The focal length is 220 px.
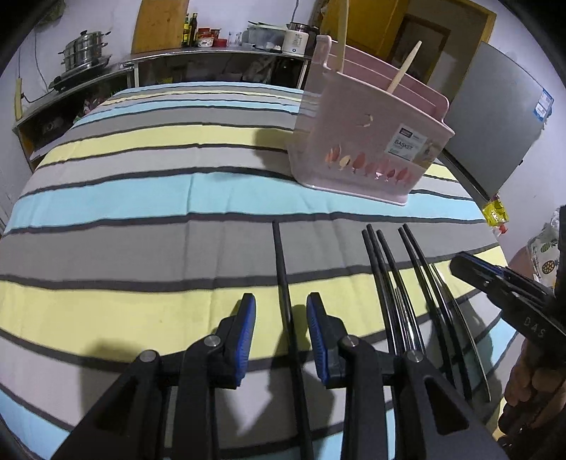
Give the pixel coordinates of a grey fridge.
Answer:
[495, 117]

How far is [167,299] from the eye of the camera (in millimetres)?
113

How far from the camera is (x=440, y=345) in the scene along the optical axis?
0.132 m

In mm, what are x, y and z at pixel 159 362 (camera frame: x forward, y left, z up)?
(62, 45, -44)

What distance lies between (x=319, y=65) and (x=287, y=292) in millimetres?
185

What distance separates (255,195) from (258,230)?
35 mm

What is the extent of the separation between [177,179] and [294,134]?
0.132 metres

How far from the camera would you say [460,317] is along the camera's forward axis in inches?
5.91

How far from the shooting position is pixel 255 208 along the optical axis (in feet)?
0.547

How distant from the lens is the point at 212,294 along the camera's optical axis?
122mm

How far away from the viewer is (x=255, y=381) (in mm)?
100

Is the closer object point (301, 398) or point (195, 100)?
point (301, 398)

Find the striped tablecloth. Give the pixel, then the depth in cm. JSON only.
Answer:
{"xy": [142, 198], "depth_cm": 14.7}

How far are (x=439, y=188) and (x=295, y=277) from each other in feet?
1.018

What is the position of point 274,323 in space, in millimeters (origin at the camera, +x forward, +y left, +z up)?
(121, 3, -47)

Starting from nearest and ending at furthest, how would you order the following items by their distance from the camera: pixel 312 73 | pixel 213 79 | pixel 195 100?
pixel 312 73 < pixel 195 100 < pixel 213 79

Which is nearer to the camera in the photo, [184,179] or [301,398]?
[301,398]

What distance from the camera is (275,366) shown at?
0.107 metres

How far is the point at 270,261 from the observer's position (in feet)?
0.471
